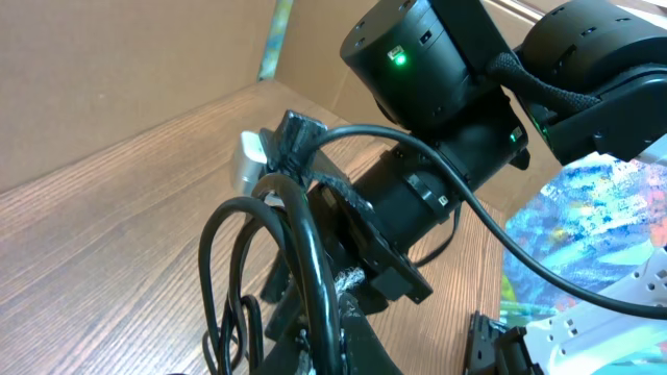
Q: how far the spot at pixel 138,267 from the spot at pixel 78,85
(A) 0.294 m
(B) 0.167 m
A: A
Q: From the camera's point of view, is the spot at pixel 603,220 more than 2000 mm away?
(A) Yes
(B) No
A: B
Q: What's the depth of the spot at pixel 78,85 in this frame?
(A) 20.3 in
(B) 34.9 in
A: A
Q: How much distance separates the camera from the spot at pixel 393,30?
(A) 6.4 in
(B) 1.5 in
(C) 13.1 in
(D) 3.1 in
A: A
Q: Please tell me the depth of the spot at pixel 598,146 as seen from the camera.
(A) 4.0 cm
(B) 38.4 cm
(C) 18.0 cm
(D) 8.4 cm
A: C
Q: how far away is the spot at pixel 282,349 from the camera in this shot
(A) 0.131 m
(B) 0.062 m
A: B
